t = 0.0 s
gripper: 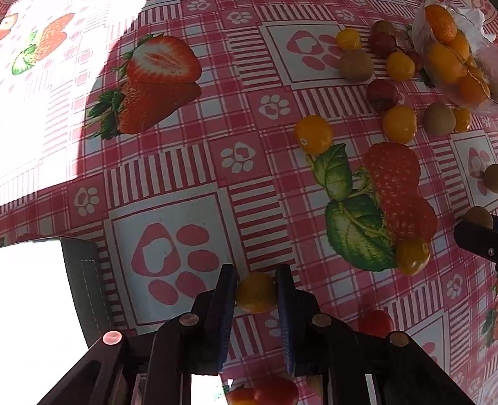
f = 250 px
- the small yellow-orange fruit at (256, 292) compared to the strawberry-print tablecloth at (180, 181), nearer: small yellow-orange fruit
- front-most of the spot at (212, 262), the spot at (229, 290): spot at (229, 290)
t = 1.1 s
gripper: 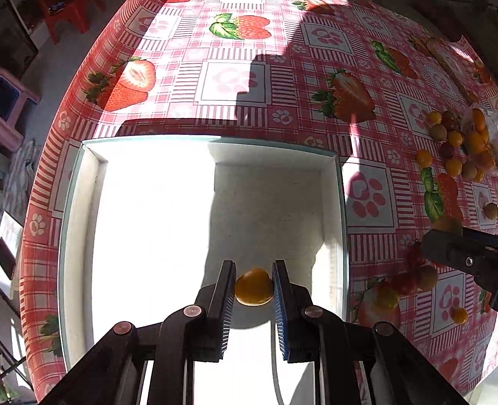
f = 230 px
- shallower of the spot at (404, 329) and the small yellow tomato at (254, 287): small yellow tomato at (254, 287)
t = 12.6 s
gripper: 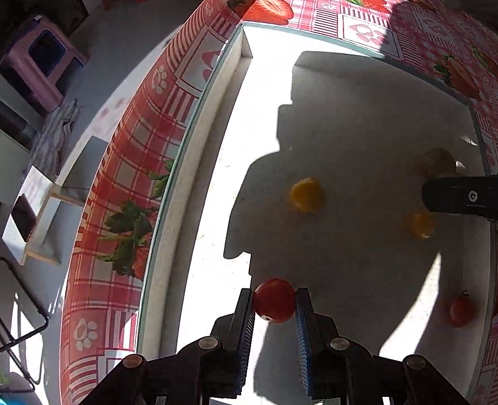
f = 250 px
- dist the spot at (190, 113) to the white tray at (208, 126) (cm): 1.8
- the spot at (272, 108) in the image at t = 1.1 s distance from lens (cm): 21.4
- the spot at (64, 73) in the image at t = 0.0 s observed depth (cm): 14.8
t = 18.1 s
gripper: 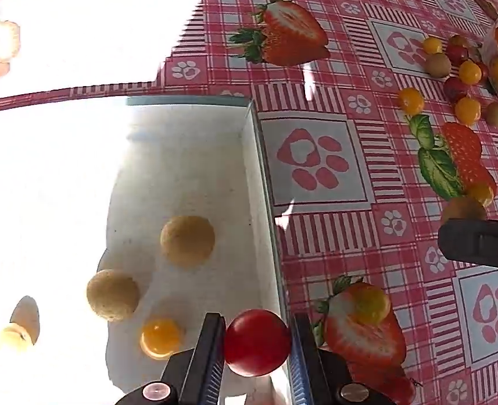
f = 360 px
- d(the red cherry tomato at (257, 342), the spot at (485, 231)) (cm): 10.6
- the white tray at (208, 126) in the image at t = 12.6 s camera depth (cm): 15.9
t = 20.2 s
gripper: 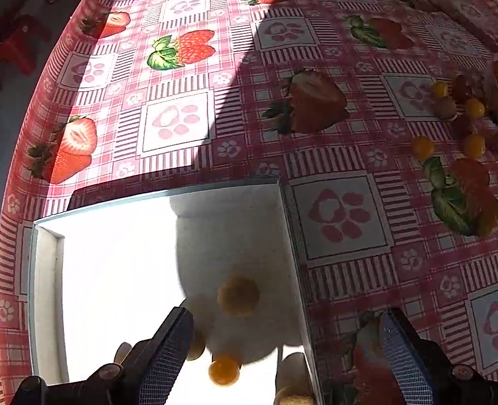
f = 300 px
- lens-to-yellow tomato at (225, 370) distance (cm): 17.0
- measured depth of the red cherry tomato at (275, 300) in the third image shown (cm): 11.2
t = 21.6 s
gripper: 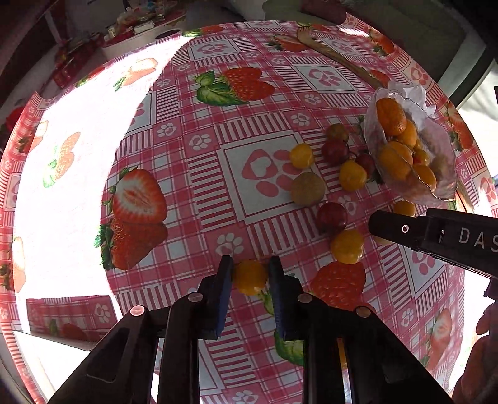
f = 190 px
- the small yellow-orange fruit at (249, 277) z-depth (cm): 11.5
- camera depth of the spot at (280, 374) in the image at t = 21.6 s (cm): 10.2
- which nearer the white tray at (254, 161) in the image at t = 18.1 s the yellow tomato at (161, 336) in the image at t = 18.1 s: yellow tomato
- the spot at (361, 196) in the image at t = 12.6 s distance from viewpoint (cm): 14.8
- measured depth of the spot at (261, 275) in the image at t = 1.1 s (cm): 11.6
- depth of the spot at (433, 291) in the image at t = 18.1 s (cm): 21.0
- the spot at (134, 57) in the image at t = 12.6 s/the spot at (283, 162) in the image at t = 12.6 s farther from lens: spot at (134, 57) in the image at t = 12.6 s
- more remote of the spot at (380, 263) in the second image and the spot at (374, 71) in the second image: spot at (374, 71) in the second image
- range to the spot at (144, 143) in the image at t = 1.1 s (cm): 15.9
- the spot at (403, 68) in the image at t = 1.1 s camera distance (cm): 26.7
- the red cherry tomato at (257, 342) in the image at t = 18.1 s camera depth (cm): 11.1
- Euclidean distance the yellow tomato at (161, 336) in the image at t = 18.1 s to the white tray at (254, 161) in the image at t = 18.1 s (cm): 10.3
